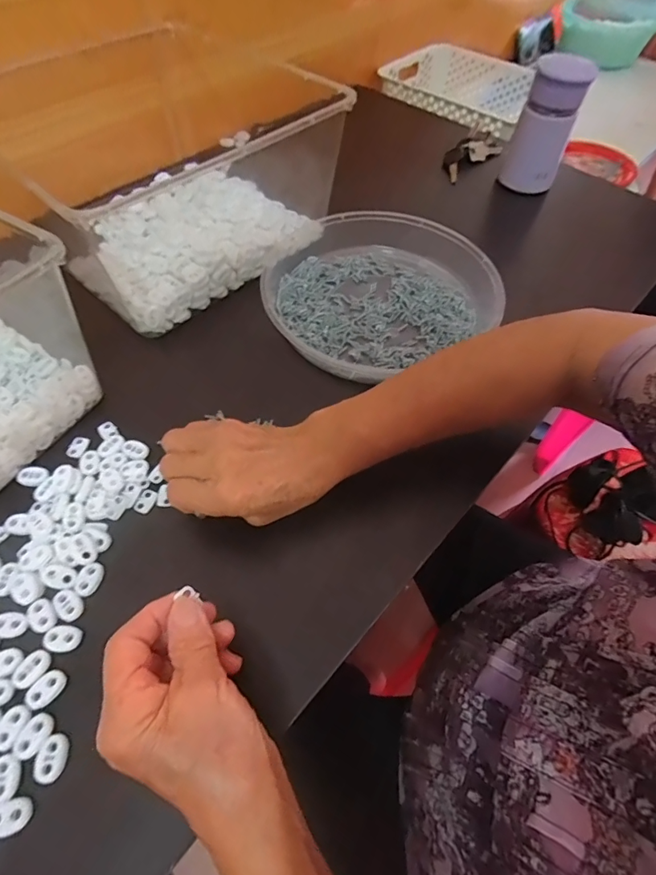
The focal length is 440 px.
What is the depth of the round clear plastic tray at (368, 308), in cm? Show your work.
Edges: (261, 297), (506, 298)
True size: about 25.8 cm
Size in pixels = sqrt((506 - 261)^2 + (298 - 297)^2) = 245 px
Depth = focal length * true size / size in pixels = 440 * 25.8 / 245 = 46.3 cm
